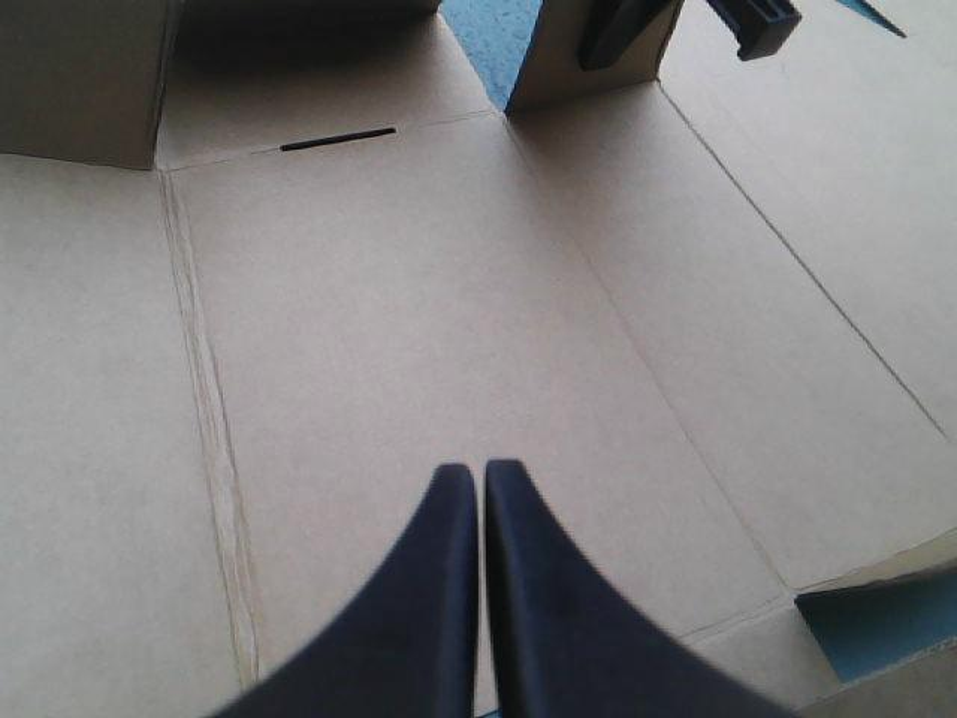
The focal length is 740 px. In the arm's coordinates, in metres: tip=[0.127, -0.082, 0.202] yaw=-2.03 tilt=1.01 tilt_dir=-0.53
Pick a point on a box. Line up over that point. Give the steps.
Box: at (447, 299)
Where the gripper would land: (439, 694)
Error right in the picture: about 0.003 m
Error up in the picture: about 0.160 m
Picture right, in the arm's axes = (cos(yaw), sin(yaw)) = (cos(-2.03), sin(-2.03)) = (-0.443, -0.896)
Picture up, in the arm's axes = (-sin(yaw), cos(yaw)) = (0.896, -0.443)
Move = error right * picture right + error up * picture up = 0.003 * (-0.443, -0.896) + 0.160 * (0.896, -0.443) = (0.142, -0.074) m
New position = tip + move = (0.127, -0.082) + (0.142, -0.074) = (0.269, -0.156) m
Length of the move = sqrt(0.142^2 + (-0.074)^2) = 0.160 m
Lined up before the move (within 0.02 m)? 0.160 >= 0.02, so no
